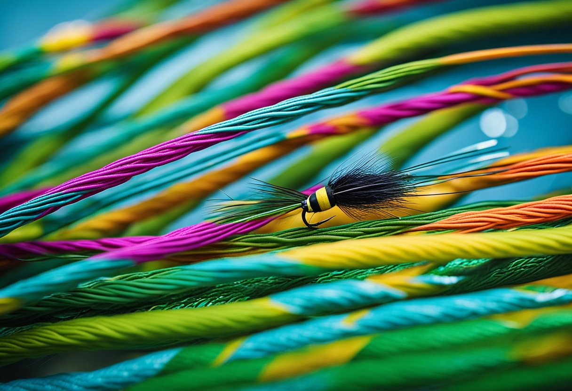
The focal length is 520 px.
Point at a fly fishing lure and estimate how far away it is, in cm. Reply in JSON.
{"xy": [355, 188], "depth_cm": 9.1}
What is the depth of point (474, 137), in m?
0.120
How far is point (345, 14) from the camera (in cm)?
11.9
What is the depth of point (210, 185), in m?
0.108
